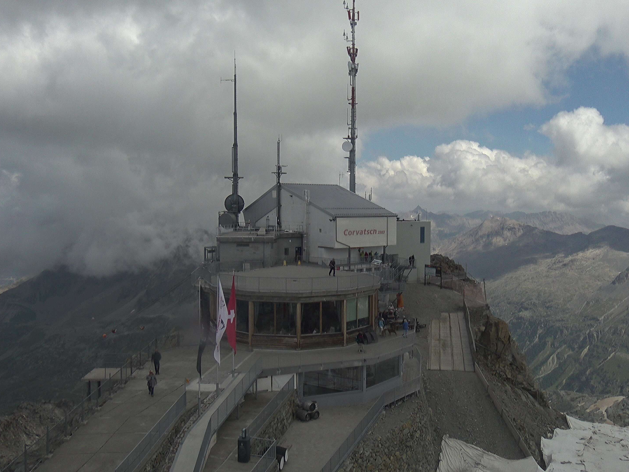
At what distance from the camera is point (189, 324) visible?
3814 cm

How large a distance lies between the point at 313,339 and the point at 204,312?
376 inches

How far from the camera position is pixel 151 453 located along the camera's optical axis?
60.9ft

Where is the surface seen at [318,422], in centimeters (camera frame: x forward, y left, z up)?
(2599, -20, -953)

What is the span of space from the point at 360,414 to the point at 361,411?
40 centimetres

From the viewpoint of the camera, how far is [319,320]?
30.1m

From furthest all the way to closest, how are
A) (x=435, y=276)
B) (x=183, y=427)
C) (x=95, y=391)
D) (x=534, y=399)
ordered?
1. (x=435, y=276)
2. (x=534, y=399)
3. (x=95, y=391)
4. (x=183, y=427)

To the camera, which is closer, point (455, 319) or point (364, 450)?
point (364, 450)

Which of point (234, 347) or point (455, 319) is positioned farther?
point (455, 319)

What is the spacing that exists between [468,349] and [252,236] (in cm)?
2007

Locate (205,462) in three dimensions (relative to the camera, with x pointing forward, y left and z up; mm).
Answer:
(19425, 4076, -8539)

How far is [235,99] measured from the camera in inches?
2195

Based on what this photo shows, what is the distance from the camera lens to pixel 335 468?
21936mm

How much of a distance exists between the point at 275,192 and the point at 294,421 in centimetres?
2854

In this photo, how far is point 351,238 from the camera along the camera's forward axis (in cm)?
4476

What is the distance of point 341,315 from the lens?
3069 centimetres

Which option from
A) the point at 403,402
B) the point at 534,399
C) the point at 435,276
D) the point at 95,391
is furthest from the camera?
the point at 435,276

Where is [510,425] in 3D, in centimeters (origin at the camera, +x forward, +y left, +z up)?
(3368, -1330, -1288)

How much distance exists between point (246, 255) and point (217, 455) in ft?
80.2

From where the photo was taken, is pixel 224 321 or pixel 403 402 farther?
pixel 403 402

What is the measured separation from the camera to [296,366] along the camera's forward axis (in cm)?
2686

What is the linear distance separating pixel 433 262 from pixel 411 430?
39.7m

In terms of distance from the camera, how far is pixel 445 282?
53.1 metres
